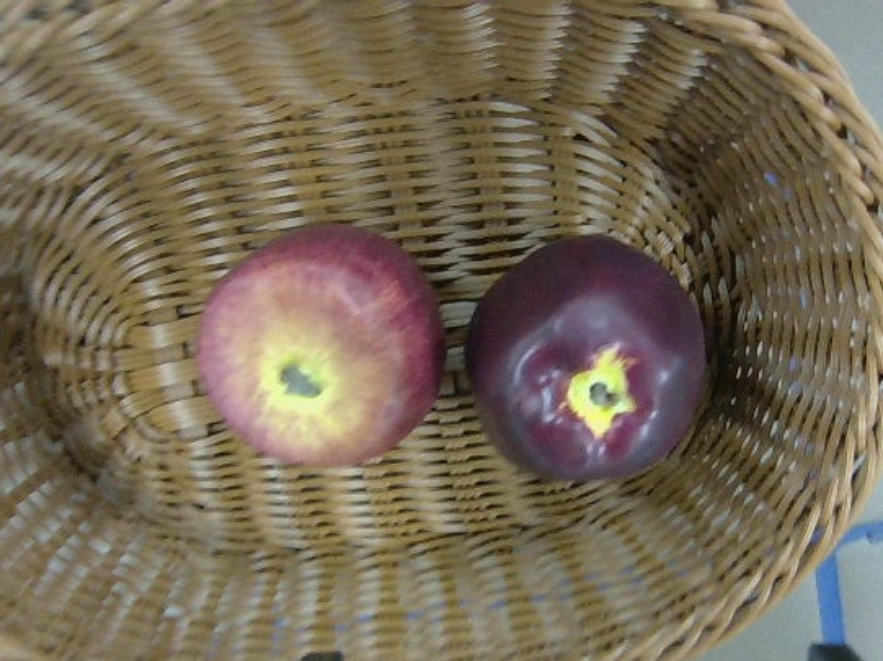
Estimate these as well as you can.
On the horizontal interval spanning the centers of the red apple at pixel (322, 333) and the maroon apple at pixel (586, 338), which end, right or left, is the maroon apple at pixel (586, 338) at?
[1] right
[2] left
[1] right
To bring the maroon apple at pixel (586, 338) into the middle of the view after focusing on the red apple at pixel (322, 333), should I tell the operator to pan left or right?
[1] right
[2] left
[1] right
